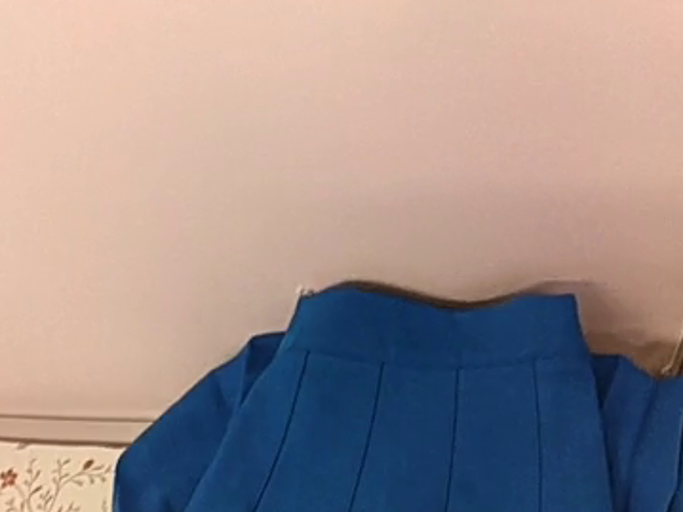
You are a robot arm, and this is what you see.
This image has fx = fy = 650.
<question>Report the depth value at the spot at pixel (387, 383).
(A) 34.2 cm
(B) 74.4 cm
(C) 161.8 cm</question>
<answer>(A)</answer>
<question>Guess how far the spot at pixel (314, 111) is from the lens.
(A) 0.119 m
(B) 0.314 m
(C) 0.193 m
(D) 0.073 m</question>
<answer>(B)</answer>
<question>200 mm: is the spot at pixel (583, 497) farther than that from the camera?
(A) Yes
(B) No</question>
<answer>(A)</answer>
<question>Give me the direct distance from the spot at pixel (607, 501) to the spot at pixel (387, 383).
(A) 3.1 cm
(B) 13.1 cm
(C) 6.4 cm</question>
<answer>(B)</answer>
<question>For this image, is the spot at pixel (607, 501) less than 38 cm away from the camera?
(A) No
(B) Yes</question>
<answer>(B)</answer>
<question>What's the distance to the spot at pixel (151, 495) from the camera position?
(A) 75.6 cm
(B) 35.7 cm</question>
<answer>(B)</answer>
